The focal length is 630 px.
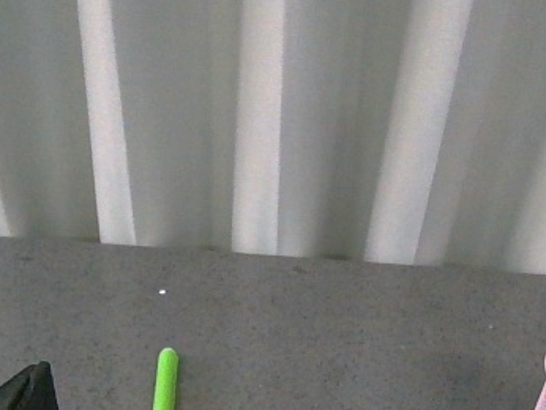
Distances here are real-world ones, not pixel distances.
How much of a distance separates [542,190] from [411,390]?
28.0cm

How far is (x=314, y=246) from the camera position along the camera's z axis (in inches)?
27.31

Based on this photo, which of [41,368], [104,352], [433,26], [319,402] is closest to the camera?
[41,368]

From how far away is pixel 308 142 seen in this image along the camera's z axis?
0.625 meters

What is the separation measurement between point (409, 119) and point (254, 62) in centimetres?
15.4

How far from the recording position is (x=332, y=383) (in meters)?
0.503

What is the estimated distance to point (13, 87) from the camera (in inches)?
24.59

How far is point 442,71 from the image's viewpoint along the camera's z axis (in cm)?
57.4

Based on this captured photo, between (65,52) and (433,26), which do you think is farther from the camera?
(65,52)

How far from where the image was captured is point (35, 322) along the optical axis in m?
0.546

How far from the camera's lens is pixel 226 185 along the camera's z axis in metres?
0.680

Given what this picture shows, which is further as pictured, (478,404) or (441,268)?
(441,268)

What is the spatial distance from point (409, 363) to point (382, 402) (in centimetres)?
5.9

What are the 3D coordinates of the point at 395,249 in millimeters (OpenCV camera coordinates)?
(130, 49, 675)

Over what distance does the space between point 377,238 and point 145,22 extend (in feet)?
1.048

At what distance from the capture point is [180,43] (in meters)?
0.604

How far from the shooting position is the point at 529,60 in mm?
611

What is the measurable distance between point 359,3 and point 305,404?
1.158 feet

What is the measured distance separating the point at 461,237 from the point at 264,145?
247 mm

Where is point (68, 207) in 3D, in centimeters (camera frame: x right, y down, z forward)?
(-23.3, 0.3, 71.2)

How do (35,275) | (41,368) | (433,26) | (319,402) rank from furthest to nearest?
(35,275) → (433,26) → (319,402) → (41,368)

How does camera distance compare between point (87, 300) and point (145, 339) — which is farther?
point (87, 300)

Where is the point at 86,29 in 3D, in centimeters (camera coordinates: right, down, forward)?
(-16.6, -15.6, 56.6)
